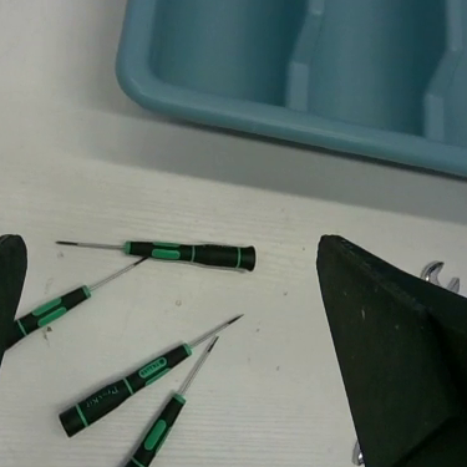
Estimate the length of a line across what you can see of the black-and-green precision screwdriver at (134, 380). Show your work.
Actual size ≈ 13.4 cm
Opposite edges: (64, 427), (227, 320)
Size in the image = sqrt((227 - 64)^2 + (427 - 320)^2) = 195 px
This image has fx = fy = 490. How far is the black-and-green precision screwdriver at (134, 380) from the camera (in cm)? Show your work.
Distance = focal length * actual size / size in the image = 490 * 13.4 / 195 = 33.7 cm
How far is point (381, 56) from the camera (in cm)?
43.6
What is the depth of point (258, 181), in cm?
39.6
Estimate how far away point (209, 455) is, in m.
0.341
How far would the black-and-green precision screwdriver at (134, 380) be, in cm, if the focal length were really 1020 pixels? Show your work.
Distance = focal length * actual size / size in the image = 1020 * 13.4 / 195 = 70.1 cm
